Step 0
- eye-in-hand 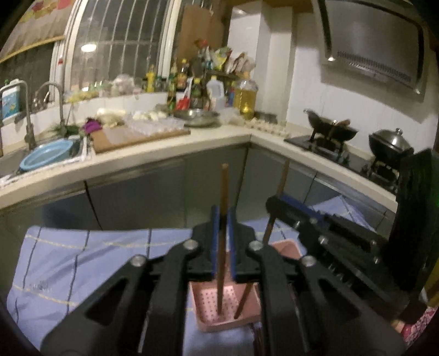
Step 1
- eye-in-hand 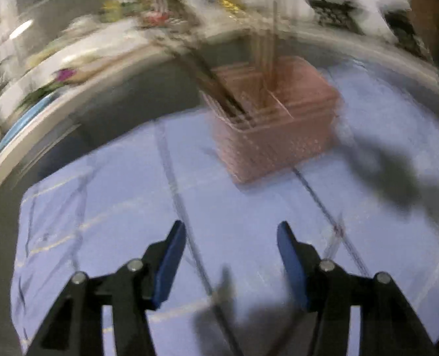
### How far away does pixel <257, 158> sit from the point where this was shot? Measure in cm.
Around 22.5 cm.

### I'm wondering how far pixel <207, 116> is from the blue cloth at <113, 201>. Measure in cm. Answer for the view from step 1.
It comes to 23.7 cm.

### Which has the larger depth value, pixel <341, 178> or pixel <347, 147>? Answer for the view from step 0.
Pixel <347, 147> is further.

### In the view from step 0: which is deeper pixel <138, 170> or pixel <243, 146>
It's pixel <243, 146>.

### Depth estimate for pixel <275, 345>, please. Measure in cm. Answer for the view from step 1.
The camera is 14.1 cm from pixel <275, 345>.

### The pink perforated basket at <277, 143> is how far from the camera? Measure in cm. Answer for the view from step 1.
21.7 cm, roughly.

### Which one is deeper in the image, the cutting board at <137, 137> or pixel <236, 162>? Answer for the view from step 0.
That's pixel <236, 162>.

